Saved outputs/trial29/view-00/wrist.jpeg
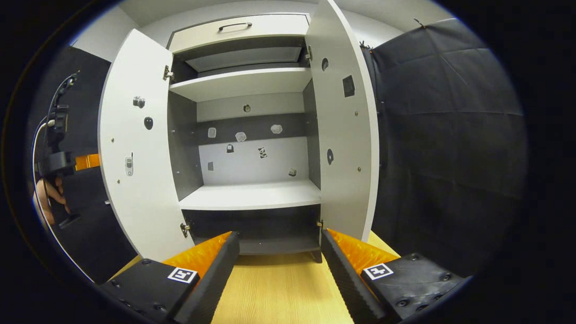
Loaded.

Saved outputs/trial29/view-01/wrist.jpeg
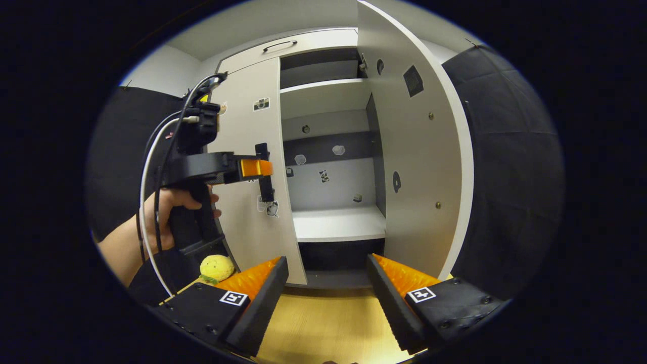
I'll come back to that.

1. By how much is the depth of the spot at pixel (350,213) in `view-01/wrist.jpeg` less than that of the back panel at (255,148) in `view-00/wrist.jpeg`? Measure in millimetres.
158 millimeters
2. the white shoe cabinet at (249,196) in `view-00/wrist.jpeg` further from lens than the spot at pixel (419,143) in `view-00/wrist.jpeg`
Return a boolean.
False
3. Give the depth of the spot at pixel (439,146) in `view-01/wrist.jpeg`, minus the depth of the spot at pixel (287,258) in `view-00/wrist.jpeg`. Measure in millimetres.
-484 millimeters
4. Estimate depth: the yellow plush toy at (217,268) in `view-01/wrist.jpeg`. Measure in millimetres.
585 millimeters
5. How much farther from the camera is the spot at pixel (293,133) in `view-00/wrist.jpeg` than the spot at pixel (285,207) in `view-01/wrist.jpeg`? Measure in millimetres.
356 millimeters
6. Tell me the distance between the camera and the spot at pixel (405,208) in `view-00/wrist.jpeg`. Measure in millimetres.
843 millimeters
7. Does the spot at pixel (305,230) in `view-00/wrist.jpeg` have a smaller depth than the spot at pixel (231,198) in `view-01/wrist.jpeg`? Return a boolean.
False
